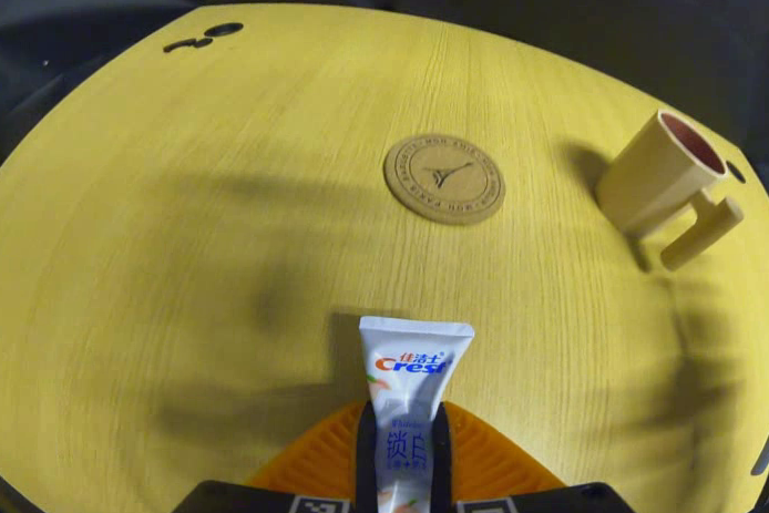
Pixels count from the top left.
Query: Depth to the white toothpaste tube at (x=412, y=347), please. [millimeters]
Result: 141 millimeters
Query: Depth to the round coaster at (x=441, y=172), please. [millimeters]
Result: 254 millimeters
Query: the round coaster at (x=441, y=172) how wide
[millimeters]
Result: 92 millimeters
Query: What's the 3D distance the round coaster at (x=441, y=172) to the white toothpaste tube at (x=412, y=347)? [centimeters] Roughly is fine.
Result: 16 centimeters
